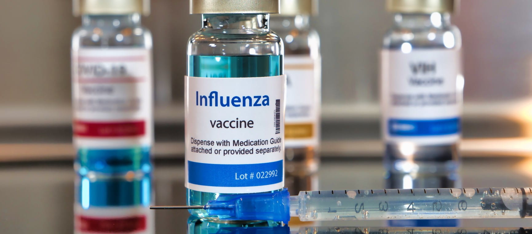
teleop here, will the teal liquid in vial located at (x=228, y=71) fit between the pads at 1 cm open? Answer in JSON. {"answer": false}
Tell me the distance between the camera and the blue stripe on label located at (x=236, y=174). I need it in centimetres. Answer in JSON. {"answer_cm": 20.3}
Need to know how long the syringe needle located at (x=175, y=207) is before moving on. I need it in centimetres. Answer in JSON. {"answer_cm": 1.1}
